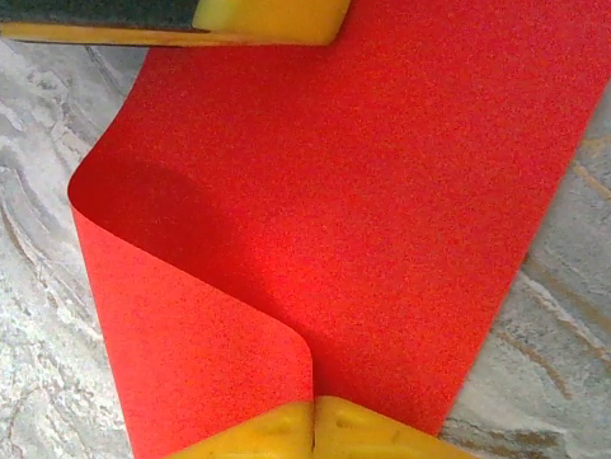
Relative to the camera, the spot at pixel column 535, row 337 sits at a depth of 0.084 m.
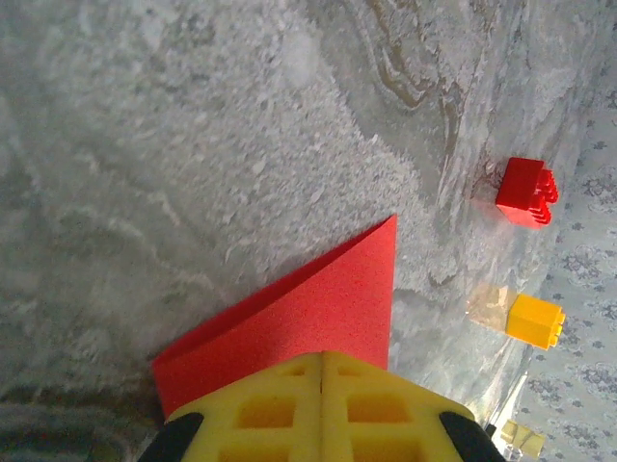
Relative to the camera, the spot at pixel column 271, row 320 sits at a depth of 0.101 m.
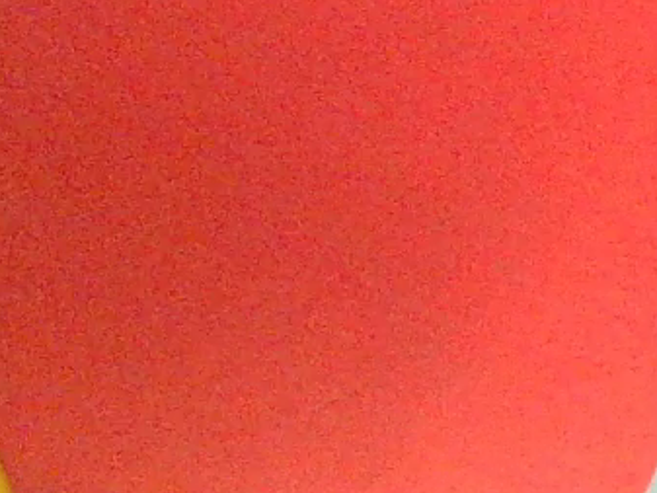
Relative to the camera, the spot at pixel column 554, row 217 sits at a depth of 0.119 m.
